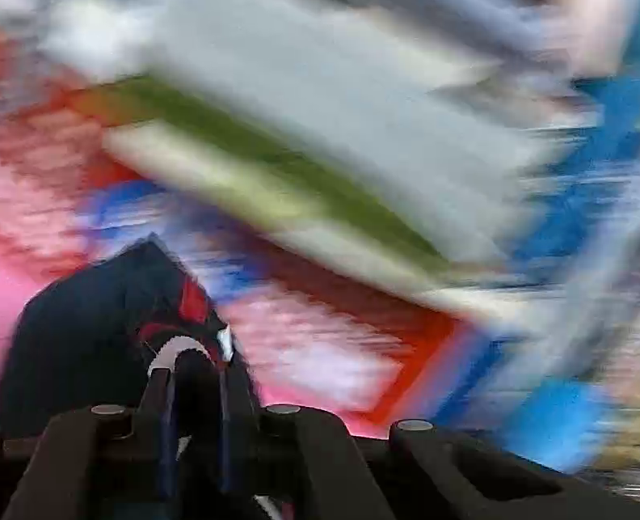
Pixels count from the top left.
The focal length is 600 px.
Compare the depth of the spot at 332,449 and the spot at 474,68. Which is farther? Answer in a sentence.
Between the spot at 474,68 and the spot at 332,449, the one that lies farther from the camera is the spot at 474,68.

The spot at 145,7 vs the spot at 548,482, which is nearer the lens? Answer in a sentence.
Between the spot at 145,7 and the spot at 548,482, the one closer to the camera is the spot at 548,482.

Tell me how far it is between the spot at 540,131 and the spot at 474,68. Answer in inches. Answer in a sentence.
As the crow flies, the spot at 540,131 to the spot at 474,68 is 2.5 inches.

Which has the lower depth value, the spot at 521,189 or the spot at 540,131? Answer in a sentence.
Between the spot at 540,131 and the spot at 521,189, the nearer to the camera turns out to be the spot at 521,189.

How far back from the lens is the spot at 455,67 (inches)? Answer in a sentence.
The z-distance from the camera to the spot at 455,67 is 10.9 inches.

Q: distance between the spot at 332,449 and the spot at 455,67 (inches)? Answer in a sentence.
The spot at 332,449 and the spot at 455,67 are 9.1 inches apart.

